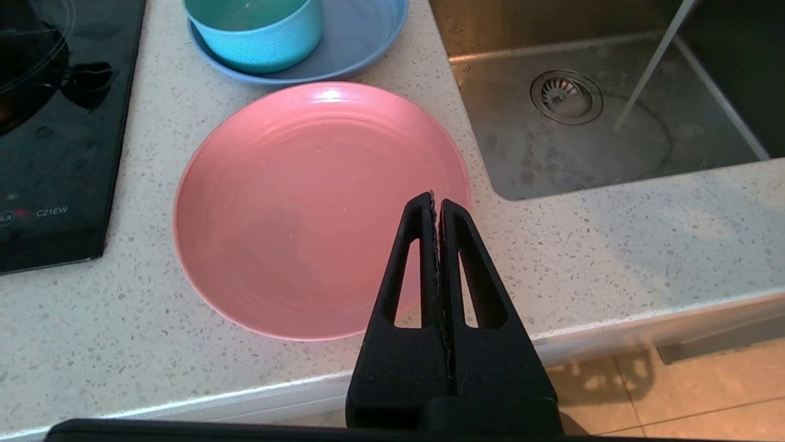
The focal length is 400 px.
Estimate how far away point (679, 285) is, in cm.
27.8
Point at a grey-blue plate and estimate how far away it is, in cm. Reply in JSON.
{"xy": [361, 42], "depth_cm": 37.8}
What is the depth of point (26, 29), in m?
0.387
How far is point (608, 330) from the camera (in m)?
0.273
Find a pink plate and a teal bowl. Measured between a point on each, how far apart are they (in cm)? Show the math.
Pink plate: at (294, 208), depth ~ 30.0 cm
Teal bowl: at (257, 37), depth ~ 31.4 cm
Offset across the image ~ 14.0 cm
Depth offset = 31.4 - 30.0 = 1.4 cm
Distance = sqrt(offset across the image**2 + depth offset**2) = sqrt(14.0**2 + 1.4**2) = 14.1 cm
